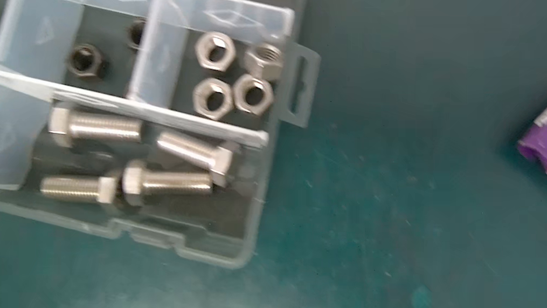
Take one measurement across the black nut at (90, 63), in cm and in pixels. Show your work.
Actual span ≈ 2.5 cm
Edges: (70, 53), (104, 71)
Span in the image = sqrt((104 - 70)^2 + (71 - 53)^2) = 38 px
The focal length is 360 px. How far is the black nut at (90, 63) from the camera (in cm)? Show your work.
Distance from the camera = focal length * actual span / span in the image = 360 * 2.5 / 38 = 23.7 cm
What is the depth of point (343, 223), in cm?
24.2
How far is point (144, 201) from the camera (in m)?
0.229
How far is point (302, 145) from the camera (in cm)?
24.7
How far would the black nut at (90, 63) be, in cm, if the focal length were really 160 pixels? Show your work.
Distance from the camera = focal length * actual span / span in the image = 160 * 2.5 / 38 = 10.5 cm
